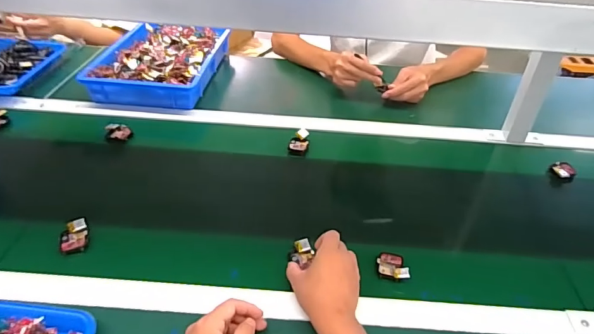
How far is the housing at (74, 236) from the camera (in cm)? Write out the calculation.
Endpoints: (74, 219), (74, 254)
Actual span ≈ 5.1 cm
Apparent span = 254 − 219 = 35 px
Focal length ≈ 420 px
Distance from the camera = focal length × actual span ÷ apparent span = 420 × 5.1 ÷ 35 = 61.2 cm
